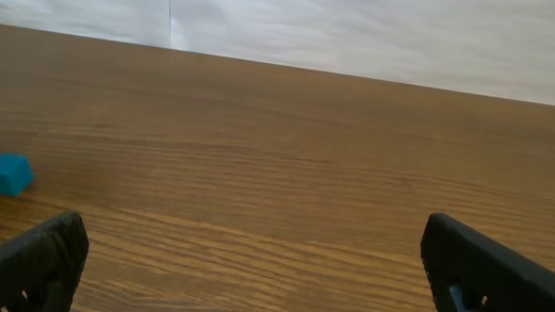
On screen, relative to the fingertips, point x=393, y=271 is lower.
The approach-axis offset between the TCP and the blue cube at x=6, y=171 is 176 mm.
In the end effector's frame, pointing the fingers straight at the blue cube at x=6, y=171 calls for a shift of 225 mm left and 112 mm down.
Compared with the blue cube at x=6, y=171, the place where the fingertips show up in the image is lower.
